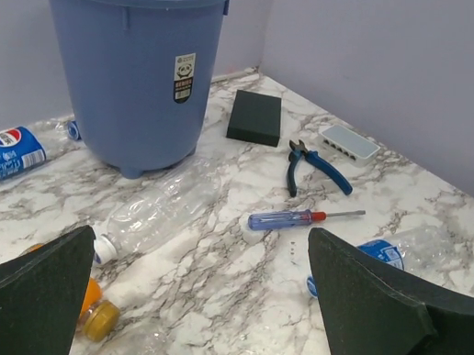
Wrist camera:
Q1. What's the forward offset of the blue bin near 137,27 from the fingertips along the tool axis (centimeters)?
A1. 31.0 centimeters

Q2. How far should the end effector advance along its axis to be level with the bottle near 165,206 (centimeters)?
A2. 23.5 centimeters

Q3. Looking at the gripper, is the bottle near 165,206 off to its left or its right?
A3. Left

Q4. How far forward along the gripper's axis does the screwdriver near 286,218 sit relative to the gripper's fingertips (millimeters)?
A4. 227 millimeters

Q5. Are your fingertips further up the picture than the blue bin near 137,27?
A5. No

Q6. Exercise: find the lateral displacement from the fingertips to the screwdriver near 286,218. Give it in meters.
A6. 0.108 meters right

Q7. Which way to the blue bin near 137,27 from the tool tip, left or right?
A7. Left

